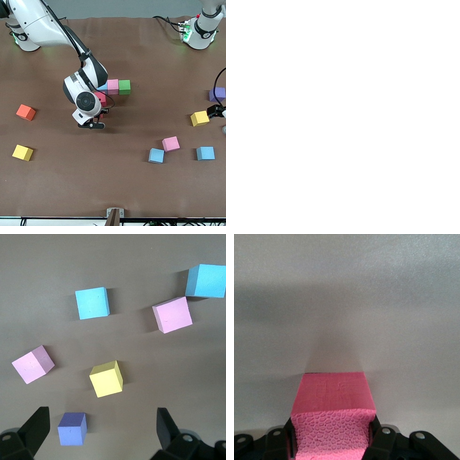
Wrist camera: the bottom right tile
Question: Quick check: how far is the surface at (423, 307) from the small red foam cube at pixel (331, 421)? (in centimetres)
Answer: The distance is about 12 centimetres.

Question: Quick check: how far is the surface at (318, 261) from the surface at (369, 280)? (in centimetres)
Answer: The distance is about 4 centimetres.

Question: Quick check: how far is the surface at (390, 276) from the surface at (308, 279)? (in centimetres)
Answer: The distance is about 7 centimetres.

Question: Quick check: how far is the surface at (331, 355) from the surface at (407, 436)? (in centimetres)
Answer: The distance is about 13 centimetres.

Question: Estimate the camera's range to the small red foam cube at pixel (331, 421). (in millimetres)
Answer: The small red foam cube at pixel (331, 421) sits about 122 millimetres away.

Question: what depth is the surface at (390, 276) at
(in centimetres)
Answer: The surface at (390, 276) sits about 15 centimetres away.

